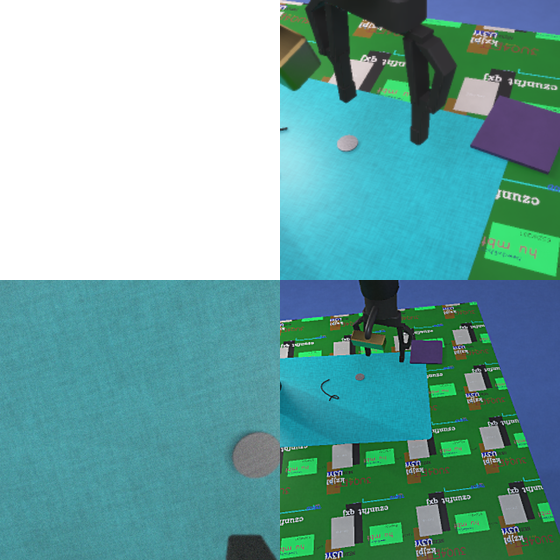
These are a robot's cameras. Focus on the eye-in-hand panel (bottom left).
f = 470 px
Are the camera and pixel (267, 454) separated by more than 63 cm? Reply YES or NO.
NO

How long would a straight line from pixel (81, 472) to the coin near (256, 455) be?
9 cm

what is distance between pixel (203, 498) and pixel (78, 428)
8 cm

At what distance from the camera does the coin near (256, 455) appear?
25 cm

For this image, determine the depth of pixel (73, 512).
25 cm

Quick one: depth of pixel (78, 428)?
24 cm

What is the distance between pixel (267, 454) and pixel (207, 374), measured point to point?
5 cm

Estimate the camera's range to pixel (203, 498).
26 cm

